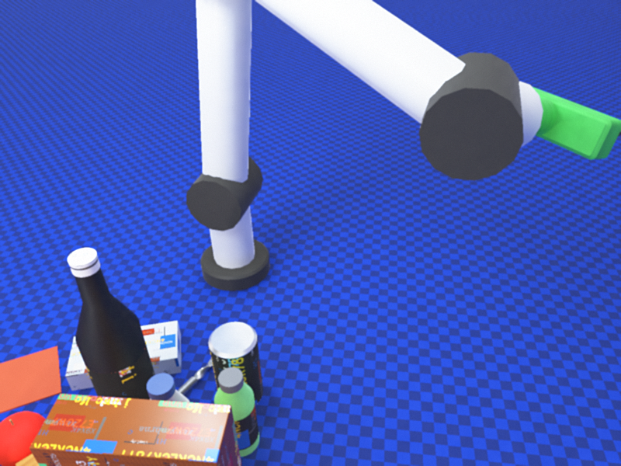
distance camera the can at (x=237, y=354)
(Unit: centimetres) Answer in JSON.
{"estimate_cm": 71}
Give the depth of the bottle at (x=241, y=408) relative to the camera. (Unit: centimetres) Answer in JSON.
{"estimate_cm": 67}
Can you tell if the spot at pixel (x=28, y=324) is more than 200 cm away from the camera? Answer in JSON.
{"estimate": false}
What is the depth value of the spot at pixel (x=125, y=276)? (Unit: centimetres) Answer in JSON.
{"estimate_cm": 103}
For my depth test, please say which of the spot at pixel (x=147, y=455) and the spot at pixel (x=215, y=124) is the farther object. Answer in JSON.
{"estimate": "spot at pixel (x=215, y=124)"}
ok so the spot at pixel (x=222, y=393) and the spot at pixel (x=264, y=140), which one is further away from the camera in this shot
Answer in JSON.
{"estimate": "spot at pixel (x=264, y=140)"}
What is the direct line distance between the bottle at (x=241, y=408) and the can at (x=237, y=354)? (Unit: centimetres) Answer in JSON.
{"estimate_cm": 7}
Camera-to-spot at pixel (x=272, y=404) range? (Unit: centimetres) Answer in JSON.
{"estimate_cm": 78}
